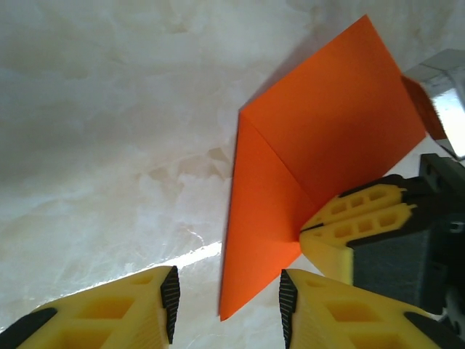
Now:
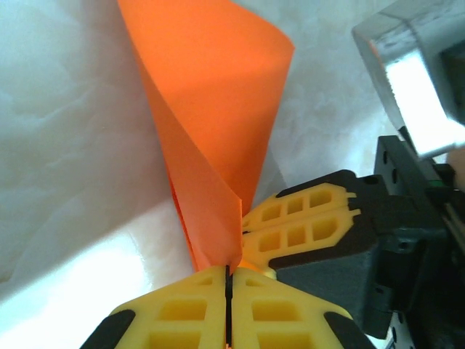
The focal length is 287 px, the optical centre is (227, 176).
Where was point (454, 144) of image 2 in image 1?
out of view
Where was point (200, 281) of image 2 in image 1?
on the gripper
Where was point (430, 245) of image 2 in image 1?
out of view
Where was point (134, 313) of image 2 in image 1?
on the gripper
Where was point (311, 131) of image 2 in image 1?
hidden
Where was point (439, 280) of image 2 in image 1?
out of view
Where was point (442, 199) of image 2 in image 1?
out of view
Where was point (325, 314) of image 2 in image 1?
on the gripper
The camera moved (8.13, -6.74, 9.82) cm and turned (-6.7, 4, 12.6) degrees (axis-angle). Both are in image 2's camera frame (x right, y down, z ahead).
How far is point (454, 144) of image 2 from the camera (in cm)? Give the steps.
In image 1: out of view, so can't triangulate
Depth by eye ~ 7.9 cm
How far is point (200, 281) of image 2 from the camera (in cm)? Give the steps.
In image 1: it moves with the camera, so can't triangulate
Depth by eye ~ 7.9 cm
